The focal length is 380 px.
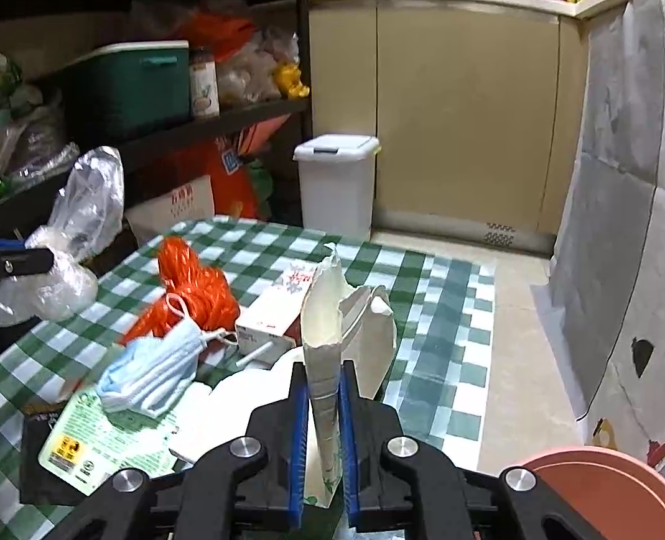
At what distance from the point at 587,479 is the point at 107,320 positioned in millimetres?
528

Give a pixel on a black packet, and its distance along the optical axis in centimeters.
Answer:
[40,471], 19.2 centimeters

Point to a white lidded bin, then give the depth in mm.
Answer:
[338,186], 998 mm

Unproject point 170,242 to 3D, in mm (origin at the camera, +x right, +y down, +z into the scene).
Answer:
(-157, -27, 348)

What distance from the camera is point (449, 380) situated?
304mm

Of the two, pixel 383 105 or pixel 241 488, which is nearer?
pixel 241 488

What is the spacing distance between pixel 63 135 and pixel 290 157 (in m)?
0.831

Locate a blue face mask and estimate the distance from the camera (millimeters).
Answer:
(155,366), 241 millimeters

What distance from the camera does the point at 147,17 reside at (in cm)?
63.2

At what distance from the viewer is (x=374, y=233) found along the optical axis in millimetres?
1282

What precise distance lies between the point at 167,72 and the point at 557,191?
1.098 metres

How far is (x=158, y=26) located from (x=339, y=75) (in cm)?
58.7

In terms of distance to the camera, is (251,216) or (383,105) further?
(383,105)

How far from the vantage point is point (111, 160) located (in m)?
0.230

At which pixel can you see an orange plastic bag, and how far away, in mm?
[192, 285], 332 mm

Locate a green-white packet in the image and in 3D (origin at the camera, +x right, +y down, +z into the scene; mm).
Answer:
(105, 440), at (-153, 115, 206)

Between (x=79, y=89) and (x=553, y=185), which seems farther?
(x=553, y=185)

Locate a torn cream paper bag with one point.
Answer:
[323, 310]

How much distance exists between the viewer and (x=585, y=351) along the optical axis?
0.647 meters

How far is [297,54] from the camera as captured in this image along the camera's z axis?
40.76 inches

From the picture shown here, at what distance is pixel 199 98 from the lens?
677mm

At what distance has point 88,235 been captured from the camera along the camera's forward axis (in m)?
0.217

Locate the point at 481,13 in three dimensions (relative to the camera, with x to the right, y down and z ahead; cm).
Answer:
(43.1, -73.8, 85.3)
